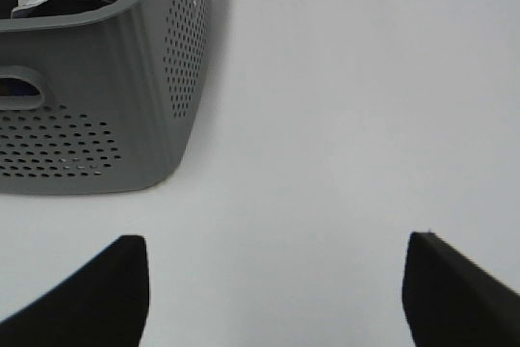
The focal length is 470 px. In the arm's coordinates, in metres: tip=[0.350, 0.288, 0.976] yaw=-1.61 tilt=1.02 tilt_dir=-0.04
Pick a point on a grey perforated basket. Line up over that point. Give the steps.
Grey perforated basket: at (93, 116)
Where the gripper would land: below the picture
Offset right in the picture ≈ -0.127 m
Offset up in the picture ≈ 0.175 m
Picture right, in the arm's axes = (cos(yaw), sin(yaw)) = (cos(-1.61), sin(-1.61)) = (-0.039, -0.999)
Picture up, in the arm's axes = (-sin(yaw), cos(yaw)) = (0.999, -0.039)
Move = offset right * picture right + offset up * picture up = -0.127 * (-0.039, -0.999) + 0.175 * (0.999, -0.039) = (0.180, 0.120) m
Target = tip + move = (0.350, 0.288) + (0.180, 0.120) = (0.530, 0.408) m
Length of the move = sqrt(0.180^2 + 0.120^2) = 0.216 m
Already lined up (within 0.02 m)? 0.216 >= 0.02, so no
